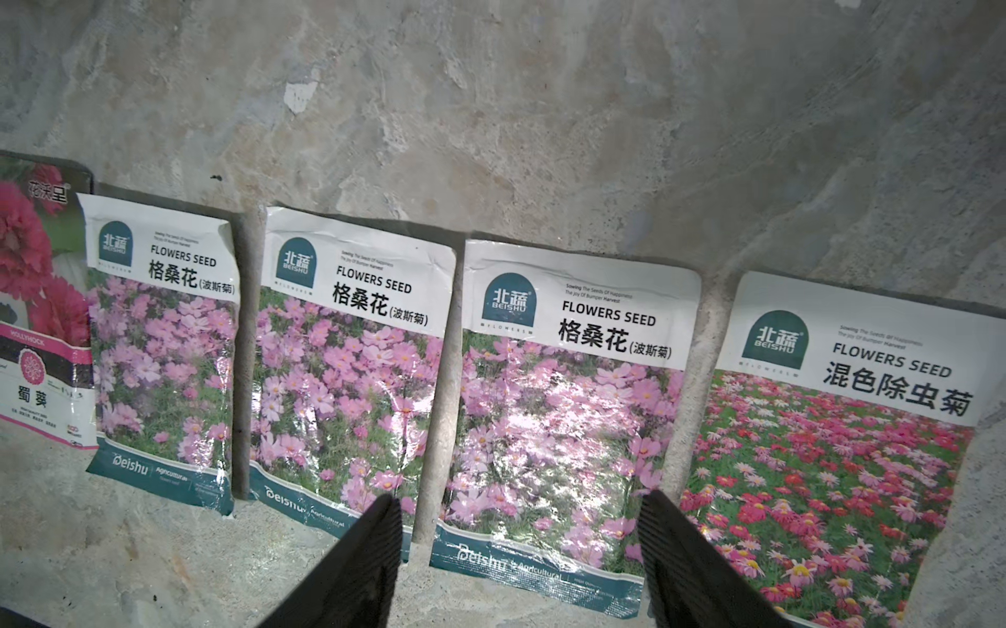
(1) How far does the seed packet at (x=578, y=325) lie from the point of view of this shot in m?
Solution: 0.174
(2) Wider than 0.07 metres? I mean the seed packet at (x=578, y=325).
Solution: Yes.
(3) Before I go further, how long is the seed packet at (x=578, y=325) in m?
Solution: 0.176
